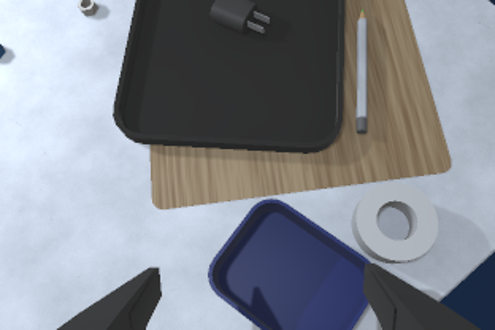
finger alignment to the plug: Left: 22 mm and up: 156 mm
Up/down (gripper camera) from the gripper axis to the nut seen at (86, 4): Up
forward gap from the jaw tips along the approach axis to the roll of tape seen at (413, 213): 133 mm
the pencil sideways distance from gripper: Right: 94 mm
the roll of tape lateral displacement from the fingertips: Right: 122 mm
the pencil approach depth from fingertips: 208 mm
